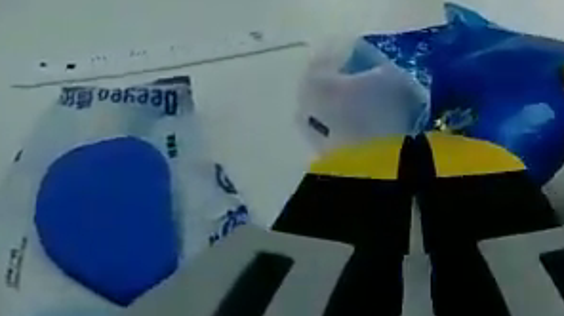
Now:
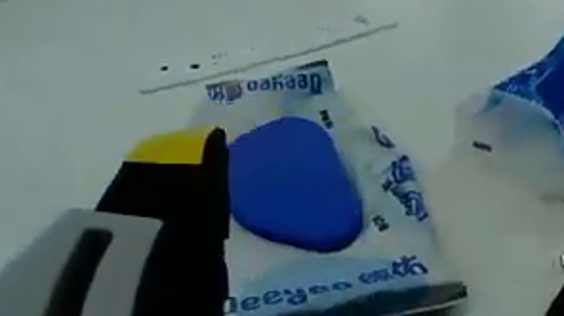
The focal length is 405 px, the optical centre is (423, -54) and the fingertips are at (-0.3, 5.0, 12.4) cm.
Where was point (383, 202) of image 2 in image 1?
[203, 259]
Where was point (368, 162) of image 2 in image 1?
[200, 206]
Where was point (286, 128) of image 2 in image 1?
[123, 149]
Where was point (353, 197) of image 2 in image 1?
[172, 245]
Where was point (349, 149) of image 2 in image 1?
[184, 186]
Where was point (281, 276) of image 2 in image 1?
out of view
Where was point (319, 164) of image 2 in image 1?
[144, 198]
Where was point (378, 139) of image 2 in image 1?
[218, 180]
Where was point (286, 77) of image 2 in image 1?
[140, 90]
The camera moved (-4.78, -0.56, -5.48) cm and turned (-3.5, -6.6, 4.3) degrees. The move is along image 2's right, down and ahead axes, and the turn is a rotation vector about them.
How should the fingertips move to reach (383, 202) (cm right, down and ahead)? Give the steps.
Same point in image 1: (203, 259)
Lens distortion: too large to triangulate
Depth by eye ≈ 17.8 cm
Right of the camera ≈ -2.1 cm
Down from the camera ≈ 13.2 cm
From the fingertips = (right, down, depth) − fingertips = (-2.1, 13.2, 17.8) − (-0.3, 5.0, 12.4) = (-1.8, 8.2, 5.4) cm
Between the fingers? no
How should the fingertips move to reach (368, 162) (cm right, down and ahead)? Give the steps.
Same point in image 1: (200, 206)
Lens distortion: too large to triangulate
Depth by eye ≈ 21.7 cm
Right of the camera ≈ -3.3 cm
Down from the camera ≈ 13.0 cm
From the fingertips = (right, down, depth) − fingertips = (-3.3, 13.0, 21.7) − (-0.3, 5.0, 12.4) = (-3.0, 8.0, 9.3) cm
Between the fingers? no
